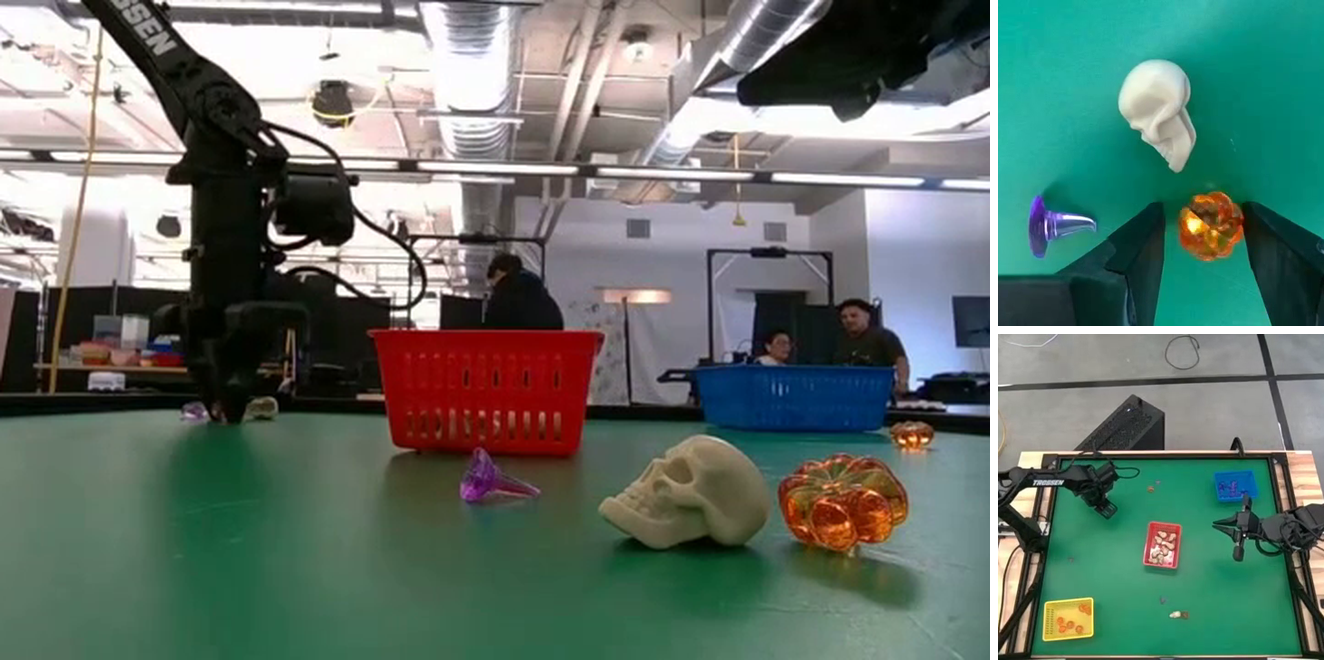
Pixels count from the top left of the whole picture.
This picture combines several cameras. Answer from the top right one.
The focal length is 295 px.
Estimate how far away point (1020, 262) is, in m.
0.11
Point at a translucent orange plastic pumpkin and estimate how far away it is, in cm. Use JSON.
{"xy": [1208, 225], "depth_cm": 10.1}
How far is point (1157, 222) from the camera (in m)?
0.09
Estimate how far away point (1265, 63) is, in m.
0.09
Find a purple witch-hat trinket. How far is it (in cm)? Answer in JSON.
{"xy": [1052, 225], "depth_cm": 10.4}
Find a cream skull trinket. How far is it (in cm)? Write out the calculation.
Position in the image: (1159, 111)
Edges: (1140, 135), (1190, 87)
Size in the image = sqrt((1190 - 1140)^2 + (135 - 87)^2) = 69 px
Physical size ≈ 2.1 cm
Depth = focal length * physical size / size in the image = 295 * 2.1 / 69 = 9.0 cm
